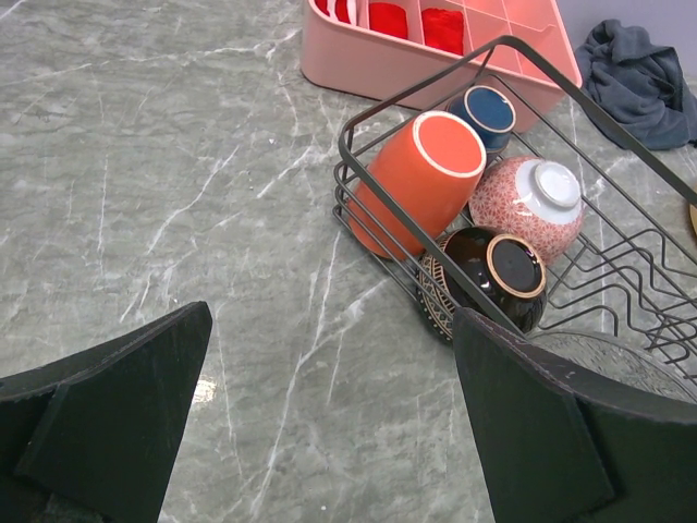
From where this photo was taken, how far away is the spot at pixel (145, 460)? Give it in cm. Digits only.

10.3

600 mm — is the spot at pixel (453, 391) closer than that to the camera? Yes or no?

yes

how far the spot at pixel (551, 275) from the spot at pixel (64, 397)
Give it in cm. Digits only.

45.5

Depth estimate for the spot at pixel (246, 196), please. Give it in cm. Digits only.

37.5

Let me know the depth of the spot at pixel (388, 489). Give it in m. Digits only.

0.309

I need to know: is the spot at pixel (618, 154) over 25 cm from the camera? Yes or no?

yes

